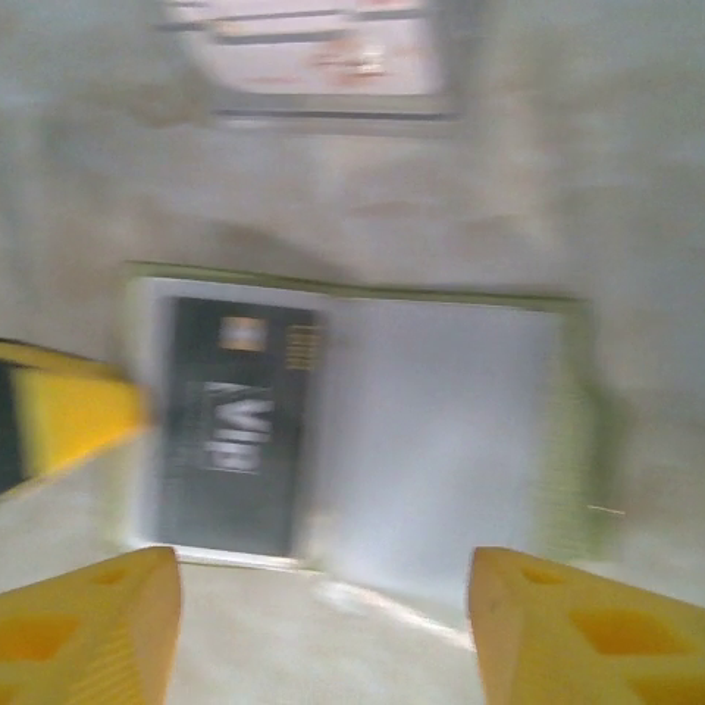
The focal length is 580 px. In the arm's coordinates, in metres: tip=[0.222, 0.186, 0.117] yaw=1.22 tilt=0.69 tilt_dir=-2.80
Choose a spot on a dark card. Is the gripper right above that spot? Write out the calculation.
Dark card: pixel (237, 426)
Where the gripper would land: (476, 483)
Offset right in the picture ≈ -0.073 m
Offset up in the picture ≈ 0.018 m
Picture right, in the arm's axes = (cos(yaw), sin(yaw)) = (cos(1.22), sin(1.22)) = (0.344, 0.939)
Picture up, in the arm's axes = (-sin(yaw), cos(yaw)) = (-0.939, 0.344)
Move = offset right · picture right + offset up · picture up = -0.073 · (0.344, 0.939) + 0.018 · (-0.939, 0.344) = (-0.042, -0.062) m
Goal = tip + move = (0.222, 0.186) + (-0.042, -0.062) = (0.180, 0.124) m
Distance to move = √((-0.042)² + (-0.062)²) = 0.075 m
Lined up (within 0.02 m)? 0.075 ≥ 0.02, so no
